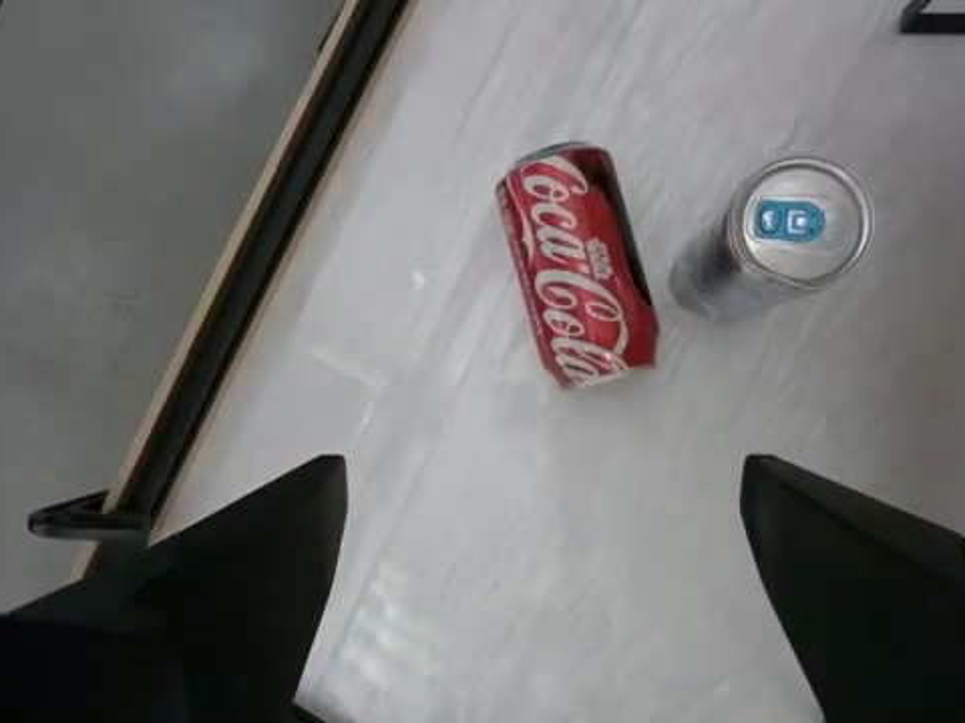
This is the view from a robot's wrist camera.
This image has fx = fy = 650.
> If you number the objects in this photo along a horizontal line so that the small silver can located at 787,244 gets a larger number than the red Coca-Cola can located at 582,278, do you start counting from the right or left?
left
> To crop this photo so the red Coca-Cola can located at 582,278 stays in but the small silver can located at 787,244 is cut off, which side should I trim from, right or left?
right
